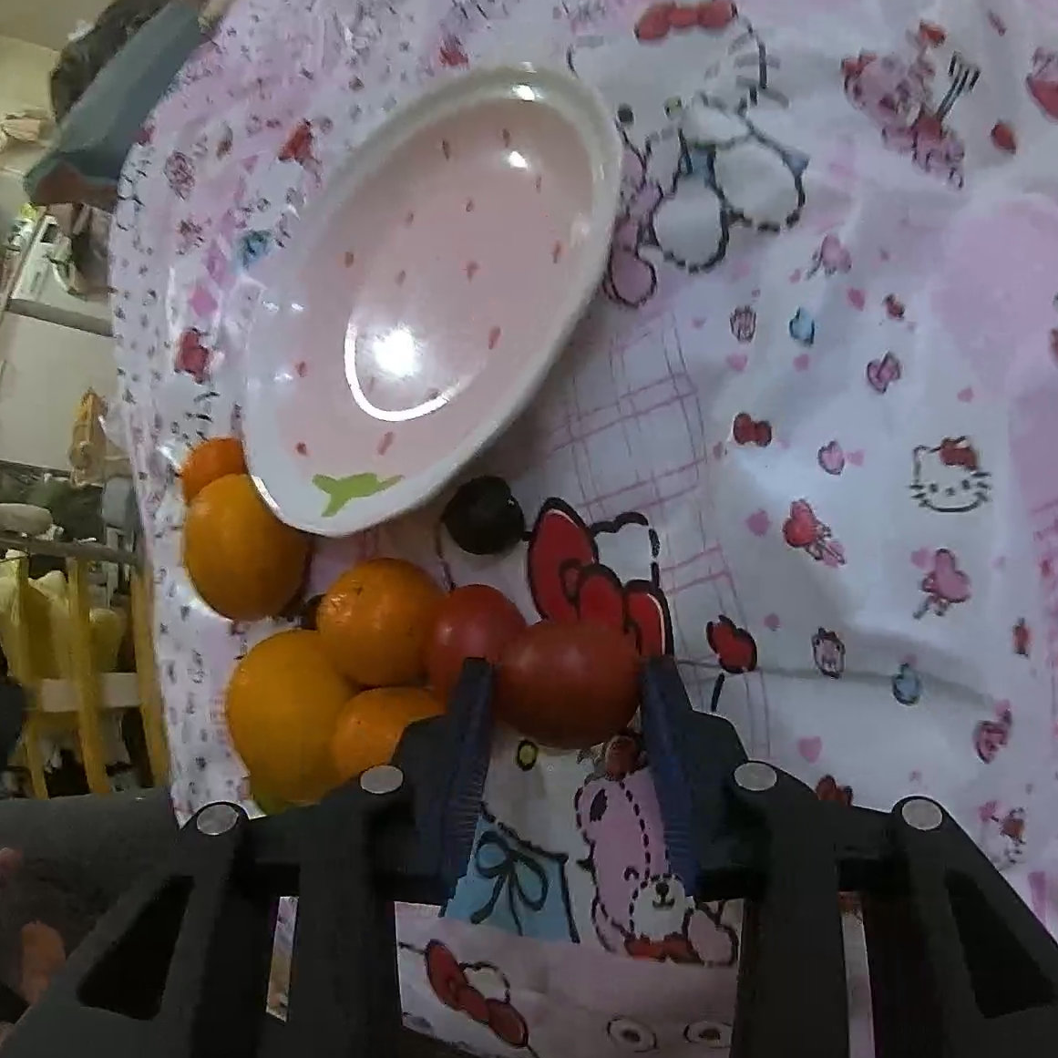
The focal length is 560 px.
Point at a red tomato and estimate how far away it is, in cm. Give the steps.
Location: (475, 632)
Endpoints: (426, 674), (505, 596)
Size in pixels = sqrt((505 - 426)^2 + (674 - 596)^2) = 111 px
True size: about 3.2 cm
Distance = focal length * true size / size in pixels = 560 * 3.2 / 111 = 16.1 cm
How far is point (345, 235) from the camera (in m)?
0.232
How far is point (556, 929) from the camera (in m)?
0.126
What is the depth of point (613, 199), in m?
0.131
